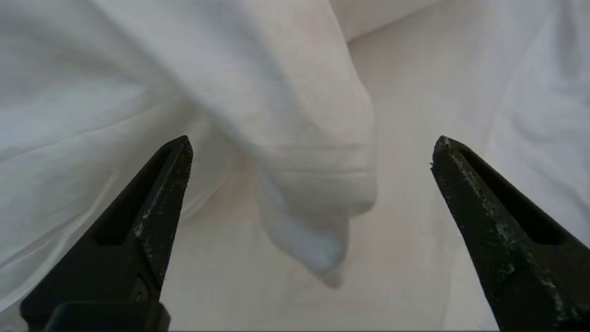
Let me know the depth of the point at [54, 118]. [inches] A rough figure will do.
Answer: 6
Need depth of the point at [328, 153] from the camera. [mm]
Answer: 112
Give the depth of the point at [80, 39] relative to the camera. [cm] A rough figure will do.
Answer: 12
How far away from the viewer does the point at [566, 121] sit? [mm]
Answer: 225
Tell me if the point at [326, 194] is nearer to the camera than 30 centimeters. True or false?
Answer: True
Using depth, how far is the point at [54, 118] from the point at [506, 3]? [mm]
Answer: 321
